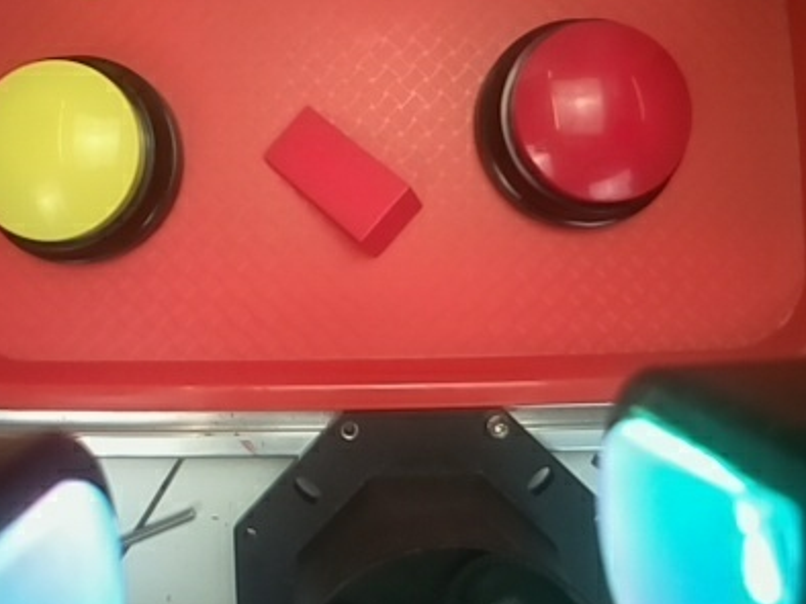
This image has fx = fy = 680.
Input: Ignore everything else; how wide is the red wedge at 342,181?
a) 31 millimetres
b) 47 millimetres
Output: a
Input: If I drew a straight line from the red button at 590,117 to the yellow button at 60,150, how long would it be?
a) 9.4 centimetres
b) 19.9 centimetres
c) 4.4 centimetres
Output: b
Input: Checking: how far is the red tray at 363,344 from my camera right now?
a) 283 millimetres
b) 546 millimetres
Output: a
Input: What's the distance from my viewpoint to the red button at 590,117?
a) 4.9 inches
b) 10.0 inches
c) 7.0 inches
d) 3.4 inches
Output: b
